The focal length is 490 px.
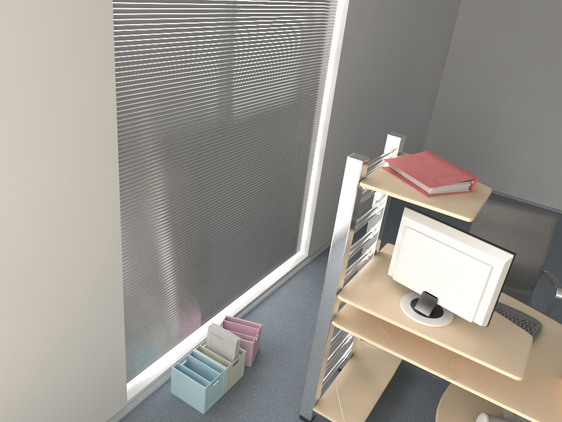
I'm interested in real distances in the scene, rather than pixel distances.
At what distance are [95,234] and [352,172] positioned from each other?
1113 mm

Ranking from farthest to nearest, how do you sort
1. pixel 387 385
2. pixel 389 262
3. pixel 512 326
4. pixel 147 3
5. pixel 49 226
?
1. pixel 387 385
2. pixel 389 262
3. pixel 512 326
4. pixel 147 3
5. pixel 49 226

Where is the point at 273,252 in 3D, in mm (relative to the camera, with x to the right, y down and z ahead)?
(-61, 320, 3756)

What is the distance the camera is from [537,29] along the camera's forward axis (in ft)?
17.7

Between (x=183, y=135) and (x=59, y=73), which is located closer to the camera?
(x=59, y=73)

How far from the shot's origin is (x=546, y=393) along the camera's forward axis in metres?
2.11

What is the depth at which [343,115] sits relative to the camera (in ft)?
12.7

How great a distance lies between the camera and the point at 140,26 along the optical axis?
198cm

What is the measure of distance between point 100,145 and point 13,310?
0.70 meters

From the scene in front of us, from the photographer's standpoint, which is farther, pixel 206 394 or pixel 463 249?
pixel 206 394

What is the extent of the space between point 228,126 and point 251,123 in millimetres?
226

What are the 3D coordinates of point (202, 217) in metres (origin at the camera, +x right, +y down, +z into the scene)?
(-0.45, 0.04, 2.80)

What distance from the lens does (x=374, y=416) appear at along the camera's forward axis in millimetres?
2809

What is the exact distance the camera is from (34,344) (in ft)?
6.45

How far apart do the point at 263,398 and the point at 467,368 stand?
1.20m

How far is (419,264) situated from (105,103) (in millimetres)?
1517

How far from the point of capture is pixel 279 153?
3.31 metres

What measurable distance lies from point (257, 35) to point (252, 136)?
0.59 m

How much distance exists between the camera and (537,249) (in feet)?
10.2

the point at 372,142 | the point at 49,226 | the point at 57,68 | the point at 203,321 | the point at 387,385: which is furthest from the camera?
the point at 372,142

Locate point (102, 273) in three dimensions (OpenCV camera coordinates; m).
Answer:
(-0.79, 0.28, 2.16)

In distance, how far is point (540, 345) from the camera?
2.39 meters

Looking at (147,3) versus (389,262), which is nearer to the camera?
(147,3)
